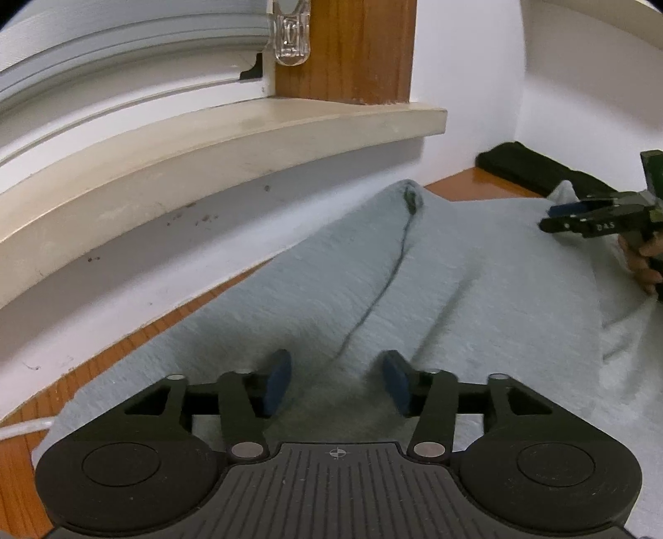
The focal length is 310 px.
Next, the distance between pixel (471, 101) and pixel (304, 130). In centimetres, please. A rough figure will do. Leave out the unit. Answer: 37
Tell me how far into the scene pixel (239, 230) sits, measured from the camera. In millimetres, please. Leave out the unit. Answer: 213
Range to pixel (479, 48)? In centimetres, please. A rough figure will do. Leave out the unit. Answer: 34
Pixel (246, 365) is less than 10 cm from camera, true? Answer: No
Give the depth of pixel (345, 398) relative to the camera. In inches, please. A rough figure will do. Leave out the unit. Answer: 6
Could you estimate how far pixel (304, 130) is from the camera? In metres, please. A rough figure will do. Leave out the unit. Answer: 0.16
